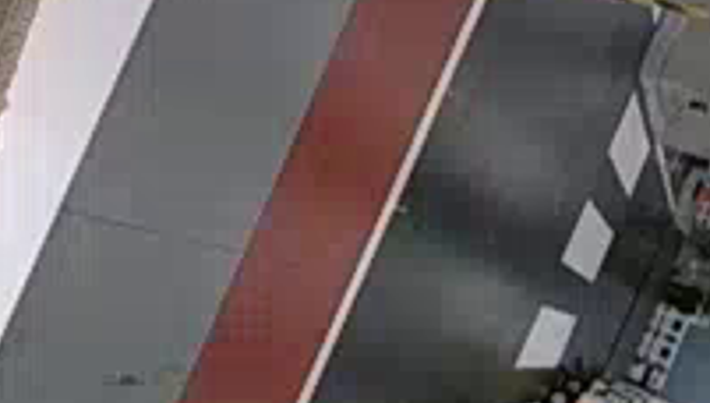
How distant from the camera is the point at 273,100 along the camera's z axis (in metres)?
2.128

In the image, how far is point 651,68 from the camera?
6679mm

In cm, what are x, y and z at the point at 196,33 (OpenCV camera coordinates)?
(-37.3, -39.2, 174.2)

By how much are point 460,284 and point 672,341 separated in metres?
10.447

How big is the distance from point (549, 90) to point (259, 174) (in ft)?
8.894

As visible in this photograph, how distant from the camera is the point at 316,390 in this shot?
3.188m

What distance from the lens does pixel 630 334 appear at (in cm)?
1222.3

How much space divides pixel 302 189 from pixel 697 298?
12.719 m

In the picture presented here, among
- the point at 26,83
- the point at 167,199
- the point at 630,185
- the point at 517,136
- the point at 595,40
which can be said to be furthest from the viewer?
the point at 630,185

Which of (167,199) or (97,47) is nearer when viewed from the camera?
(97,47)

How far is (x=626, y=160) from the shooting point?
24.252ft

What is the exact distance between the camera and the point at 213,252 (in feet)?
7.058

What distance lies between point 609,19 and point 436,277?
7.221ft

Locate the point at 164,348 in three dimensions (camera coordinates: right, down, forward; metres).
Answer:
(-0.535, 0.408, 2.119)

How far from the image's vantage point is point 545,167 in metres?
4.987

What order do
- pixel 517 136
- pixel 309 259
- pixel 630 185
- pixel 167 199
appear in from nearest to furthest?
pixel 167 199 < pixel 309 259 < pixel 517 136 < pixel 630 185

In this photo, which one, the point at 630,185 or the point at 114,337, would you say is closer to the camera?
the point at 114,337

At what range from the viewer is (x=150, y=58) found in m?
1.639

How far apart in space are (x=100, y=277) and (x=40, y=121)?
1.394m

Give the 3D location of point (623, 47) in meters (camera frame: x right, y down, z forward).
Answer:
(1.850, -1.088, 5.623)

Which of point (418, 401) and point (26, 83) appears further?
point (418, 401)

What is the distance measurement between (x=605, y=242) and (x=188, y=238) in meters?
6.603

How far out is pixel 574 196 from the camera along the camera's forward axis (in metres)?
6.051
